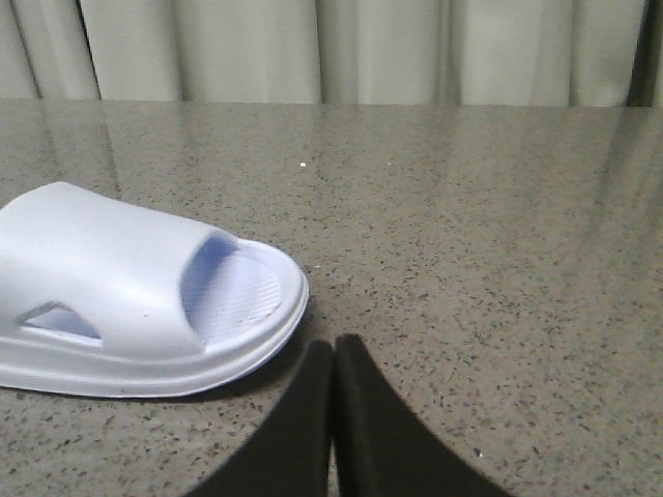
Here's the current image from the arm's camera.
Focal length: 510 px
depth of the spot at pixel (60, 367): 19.6cm.
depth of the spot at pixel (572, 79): 59.3cm.
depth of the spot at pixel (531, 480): 16.8cm.
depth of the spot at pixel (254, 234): 31.7cm.
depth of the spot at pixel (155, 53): 58.7cm.
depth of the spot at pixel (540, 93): 59.6cm.
